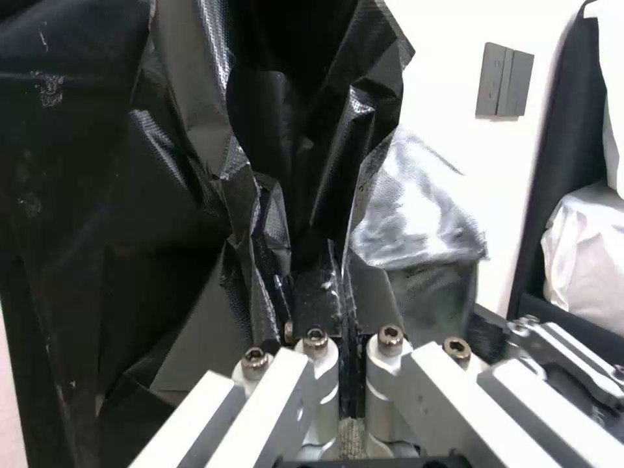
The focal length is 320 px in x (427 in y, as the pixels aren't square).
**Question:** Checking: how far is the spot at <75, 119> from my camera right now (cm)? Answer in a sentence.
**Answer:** From the viewpoint of this photo, the spot at <75, 119> is 21.5 centimeters away.

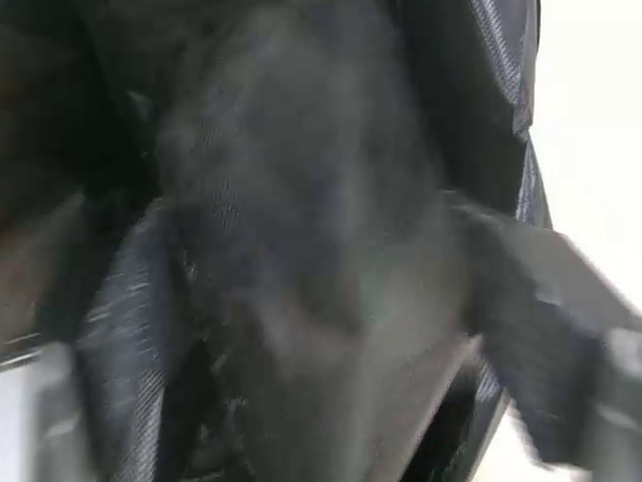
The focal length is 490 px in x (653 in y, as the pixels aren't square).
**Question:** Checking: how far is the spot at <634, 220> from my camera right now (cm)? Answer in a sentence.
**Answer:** From the viewpoint of this photo, the spot at <634, 220> is 30.4 centimeters away.

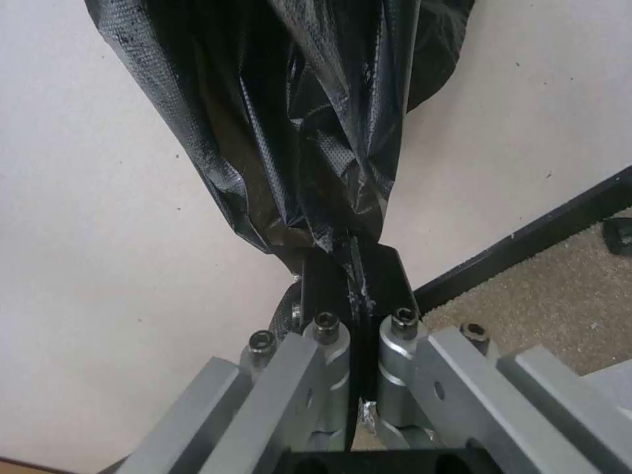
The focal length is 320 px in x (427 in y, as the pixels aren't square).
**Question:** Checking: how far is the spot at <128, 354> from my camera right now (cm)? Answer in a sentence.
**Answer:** From the viewpoint of this photo, the spot at <128, 354> is 67.4 centimeters away.

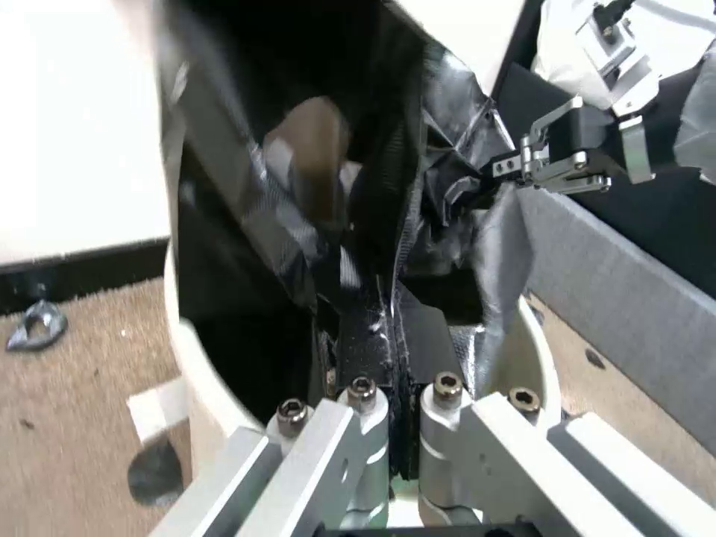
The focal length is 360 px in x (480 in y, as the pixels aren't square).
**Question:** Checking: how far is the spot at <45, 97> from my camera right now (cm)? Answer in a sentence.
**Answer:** From the viewpoint of this photo, the spot at <45, 97> is 38.0 centimeters away.

